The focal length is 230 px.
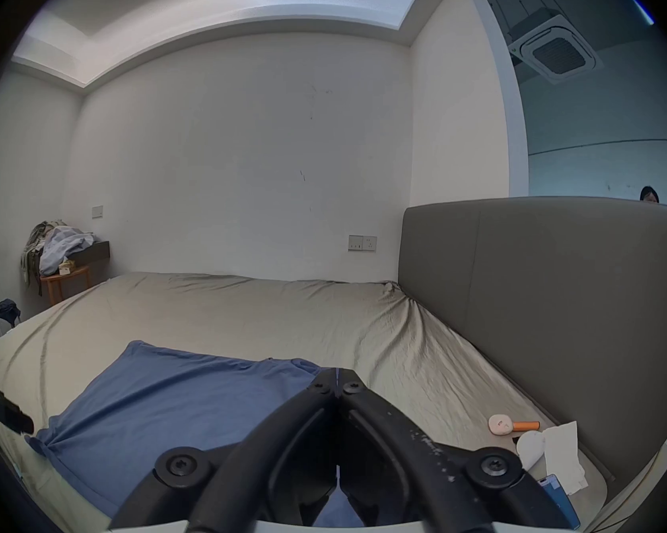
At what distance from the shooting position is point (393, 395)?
0.438 meters

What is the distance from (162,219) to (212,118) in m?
0.760

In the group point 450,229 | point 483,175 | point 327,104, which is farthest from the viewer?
point 327,104

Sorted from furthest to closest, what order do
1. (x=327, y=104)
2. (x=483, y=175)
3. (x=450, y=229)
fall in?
(x=327, y=104) → (x=450, y=229) → (x=483, y=175)

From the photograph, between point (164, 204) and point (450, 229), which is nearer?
point (450, 229)

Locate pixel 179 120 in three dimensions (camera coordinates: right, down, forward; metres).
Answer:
(-1.083, -1.029, 1.124)

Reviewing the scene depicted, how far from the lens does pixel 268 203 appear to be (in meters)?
1.294

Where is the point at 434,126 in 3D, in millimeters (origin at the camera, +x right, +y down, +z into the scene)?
(528, -752, 971)

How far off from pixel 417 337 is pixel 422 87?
4.683 ft

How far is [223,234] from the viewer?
4.280 feet

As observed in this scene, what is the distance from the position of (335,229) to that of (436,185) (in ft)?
2.089

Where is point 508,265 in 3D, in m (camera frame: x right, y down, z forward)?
(0.459, -0.005, 0.476)

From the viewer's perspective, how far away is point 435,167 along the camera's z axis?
100.5 cm

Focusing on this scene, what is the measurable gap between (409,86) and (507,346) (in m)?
1.652

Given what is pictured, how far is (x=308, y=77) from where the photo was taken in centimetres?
114.9

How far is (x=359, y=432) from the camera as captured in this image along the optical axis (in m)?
0.067

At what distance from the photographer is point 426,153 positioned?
1095 mm

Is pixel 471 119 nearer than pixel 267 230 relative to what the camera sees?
Yes

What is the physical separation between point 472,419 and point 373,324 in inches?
19.83

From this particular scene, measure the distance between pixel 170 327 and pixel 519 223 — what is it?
1115mm

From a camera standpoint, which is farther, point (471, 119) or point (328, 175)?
point (328, 175)

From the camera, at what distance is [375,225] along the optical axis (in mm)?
1362

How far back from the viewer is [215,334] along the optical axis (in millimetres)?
650
